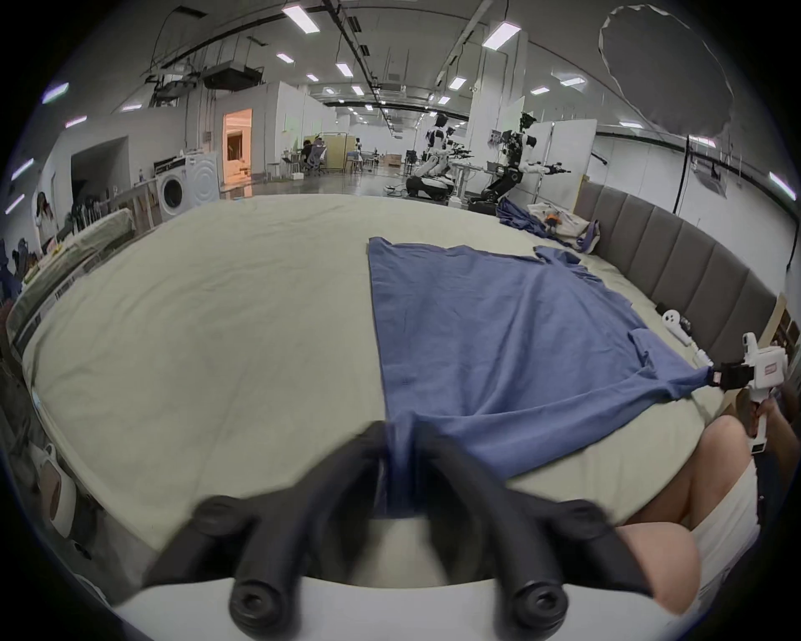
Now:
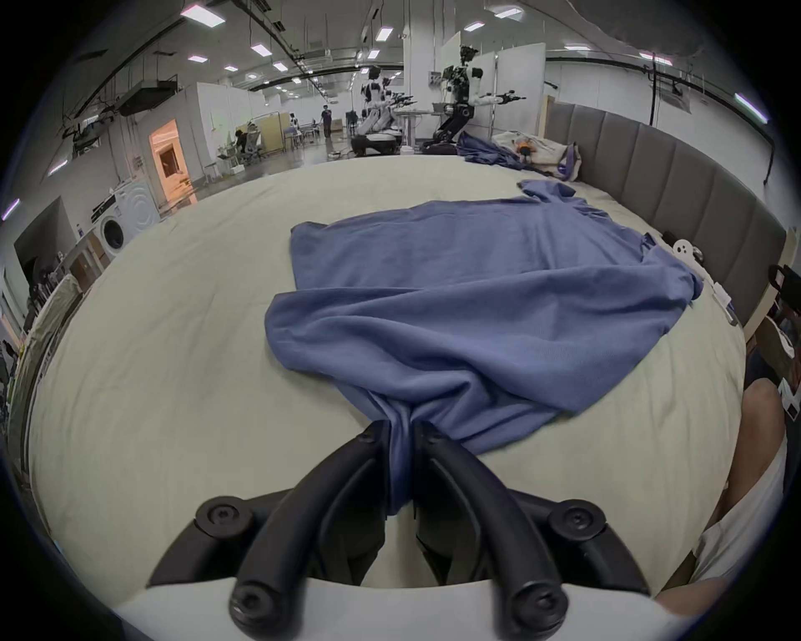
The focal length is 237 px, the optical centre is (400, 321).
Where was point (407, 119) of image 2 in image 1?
[461, 171]
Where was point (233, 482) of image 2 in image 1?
[318, 345]
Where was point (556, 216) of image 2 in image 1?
[552, 275]
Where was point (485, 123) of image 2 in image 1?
[530, 189]
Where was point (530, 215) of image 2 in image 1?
[531, 270]
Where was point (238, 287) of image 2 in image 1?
[328, 262]
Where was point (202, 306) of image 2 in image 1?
[300, 265]
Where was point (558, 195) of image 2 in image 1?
[564, 260]
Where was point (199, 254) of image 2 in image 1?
[289, 235]
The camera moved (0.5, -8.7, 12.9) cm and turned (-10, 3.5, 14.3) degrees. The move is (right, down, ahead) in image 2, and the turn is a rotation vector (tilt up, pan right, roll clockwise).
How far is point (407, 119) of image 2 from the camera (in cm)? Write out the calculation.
Match in image 1: (461, 171)
Lens distortion: too large to triangulate
Estimated depth ≈ 312.6 cm
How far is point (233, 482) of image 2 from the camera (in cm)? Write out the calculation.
Match in image 1: (318, 345)
Lens distortion: too large to triangulate
Estimated depth ≈ 9.3 cm
